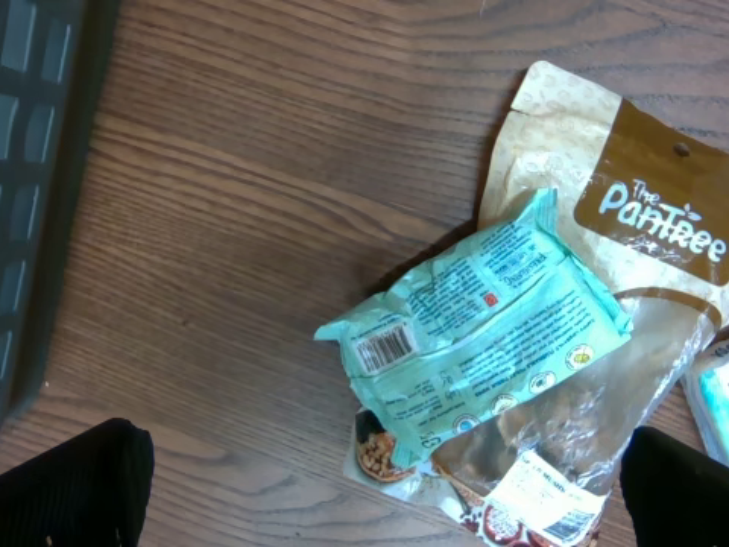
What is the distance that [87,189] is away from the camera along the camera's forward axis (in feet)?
0.918

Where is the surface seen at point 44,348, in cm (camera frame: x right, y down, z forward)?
(-18.7, 4.4, 29.3)

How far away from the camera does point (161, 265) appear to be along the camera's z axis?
0.918 ft

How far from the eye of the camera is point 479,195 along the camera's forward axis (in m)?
0.249

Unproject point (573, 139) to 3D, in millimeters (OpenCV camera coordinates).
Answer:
(91, -58, 211)

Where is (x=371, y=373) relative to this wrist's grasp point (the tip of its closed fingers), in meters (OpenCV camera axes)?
(0.001, 0.011, 0.129)

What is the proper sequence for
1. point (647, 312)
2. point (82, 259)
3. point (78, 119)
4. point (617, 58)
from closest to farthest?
point (647, 312) → point (617, 58) → point (78, 119) → point (82, 259)

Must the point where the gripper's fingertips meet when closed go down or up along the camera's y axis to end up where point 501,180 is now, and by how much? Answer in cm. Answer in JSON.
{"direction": "up", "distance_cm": 7.7}

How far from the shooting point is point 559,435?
0.217m

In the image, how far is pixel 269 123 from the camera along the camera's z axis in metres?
0.260

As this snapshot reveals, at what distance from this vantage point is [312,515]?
28.8 cm

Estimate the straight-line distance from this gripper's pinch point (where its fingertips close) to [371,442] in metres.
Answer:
0.151

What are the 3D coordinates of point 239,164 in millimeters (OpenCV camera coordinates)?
(-67, -58, 265)

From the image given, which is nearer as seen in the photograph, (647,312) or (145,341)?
(647,312)

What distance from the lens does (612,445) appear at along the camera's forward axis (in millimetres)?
211

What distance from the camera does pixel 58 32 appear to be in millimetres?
214

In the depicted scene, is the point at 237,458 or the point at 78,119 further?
the point at 237,458

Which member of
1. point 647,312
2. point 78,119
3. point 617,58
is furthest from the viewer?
point 78,119

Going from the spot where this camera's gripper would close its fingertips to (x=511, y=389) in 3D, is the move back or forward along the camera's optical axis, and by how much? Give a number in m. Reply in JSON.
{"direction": "forward", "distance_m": 0.115}

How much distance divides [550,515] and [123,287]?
0.254 metres

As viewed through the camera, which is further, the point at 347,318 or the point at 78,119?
the point at 78,119

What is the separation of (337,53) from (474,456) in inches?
8.18

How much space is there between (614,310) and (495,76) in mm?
125

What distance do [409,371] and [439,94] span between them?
0.136m

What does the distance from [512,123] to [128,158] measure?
20.3cm

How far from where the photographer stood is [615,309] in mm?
202

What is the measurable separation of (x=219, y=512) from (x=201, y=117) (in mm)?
229
